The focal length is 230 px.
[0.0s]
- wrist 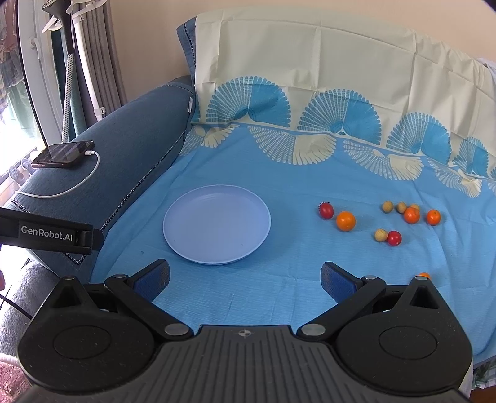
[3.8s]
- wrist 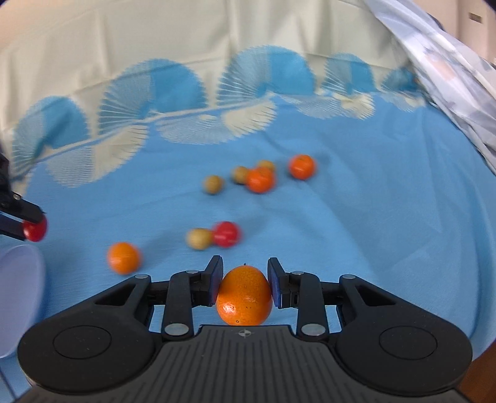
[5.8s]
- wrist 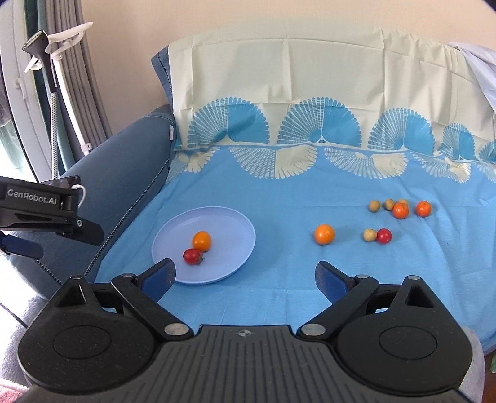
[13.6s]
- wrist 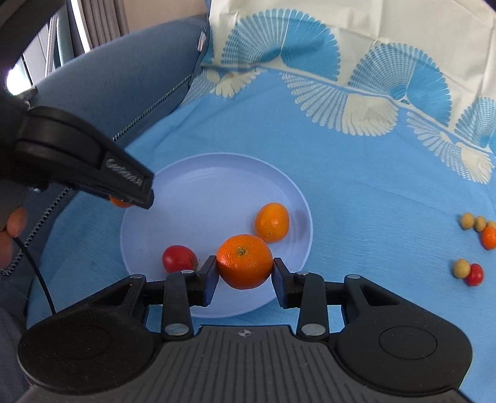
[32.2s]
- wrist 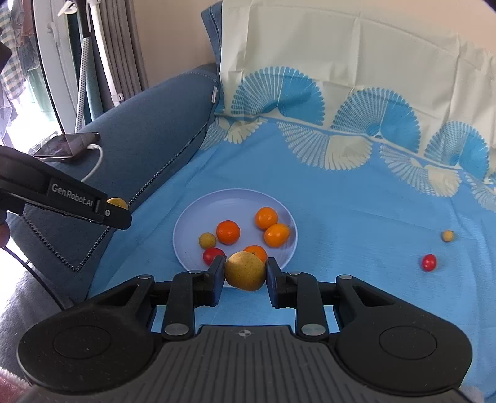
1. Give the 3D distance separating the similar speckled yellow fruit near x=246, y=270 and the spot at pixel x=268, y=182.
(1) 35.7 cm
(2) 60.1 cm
1
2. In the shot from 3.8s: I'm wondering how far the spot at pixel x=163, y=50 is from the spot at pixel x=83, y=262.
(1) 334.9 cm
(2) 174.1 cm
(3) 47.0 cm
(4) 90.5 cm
3
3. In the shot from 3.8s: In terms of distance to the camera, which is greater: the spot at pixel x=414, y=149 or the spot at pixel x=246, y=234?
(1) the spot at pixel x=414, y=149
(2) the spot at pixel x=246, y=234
1
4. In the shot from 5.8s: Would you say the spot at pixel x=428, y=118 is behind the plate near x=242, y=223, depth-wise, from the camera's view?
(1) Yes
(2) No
1
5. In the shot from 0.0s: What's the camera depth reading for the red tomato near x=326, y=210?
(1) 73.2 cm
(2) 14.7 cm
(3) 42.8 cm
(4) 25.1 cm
3
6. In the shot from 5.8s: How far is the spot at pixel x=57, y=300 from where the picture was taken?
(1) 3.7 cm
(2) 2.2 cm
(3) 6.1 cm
3
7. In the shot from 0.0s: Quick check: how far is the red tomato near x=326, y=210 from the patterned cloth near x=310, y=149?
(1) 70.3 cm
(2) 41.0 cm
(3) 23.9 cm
3
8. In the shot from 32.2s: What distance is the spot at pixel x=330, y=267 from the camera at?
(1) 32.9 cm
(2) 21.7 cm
1
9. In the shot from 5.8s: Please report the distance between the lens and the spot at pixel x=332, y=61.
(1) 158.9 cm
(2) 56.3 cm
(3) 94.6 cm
2
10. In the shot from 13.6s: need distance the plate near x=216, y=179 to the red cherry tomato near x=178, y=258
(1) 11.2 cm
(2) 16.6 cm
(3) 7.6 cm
1
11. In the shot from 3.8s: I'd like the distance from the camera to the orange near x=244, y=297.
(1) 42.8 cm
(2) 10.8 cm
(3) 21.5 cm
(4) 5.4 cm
2
